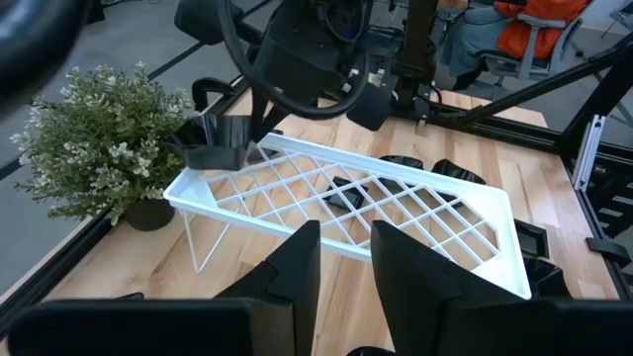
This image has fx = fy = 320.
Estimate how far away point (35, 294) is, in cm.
37.1
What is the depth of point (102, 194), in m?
0.348
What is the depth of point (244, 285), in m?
0.063
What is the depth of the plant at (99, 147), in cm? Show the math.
Actual span: about 18.0 cm
Endpoints: (53, 217), (147, 77)
Span in the image = sqrt((147 - 53)^2 + (217 - 77)^2) = 169 px
Depth = focal length * actual span / span in the image = 320 * 18.0 / 169 = 34.1 cm
